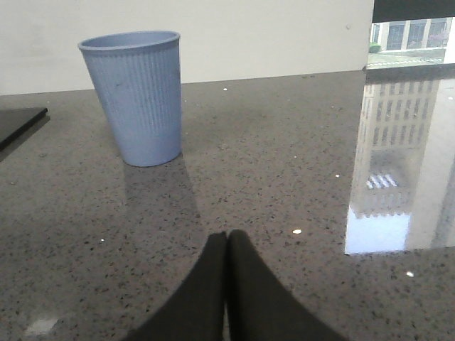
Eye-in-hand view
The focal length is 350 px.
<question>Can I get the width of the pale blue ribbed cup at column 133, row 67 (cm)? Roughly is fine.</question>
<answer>7</answer>
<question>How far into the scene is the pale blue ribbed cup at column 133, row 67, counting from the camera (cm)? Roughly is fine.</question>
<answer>26</answer>
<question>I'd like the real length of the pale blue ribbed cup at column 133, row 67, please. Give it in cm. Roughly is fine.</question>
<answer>12</answer>
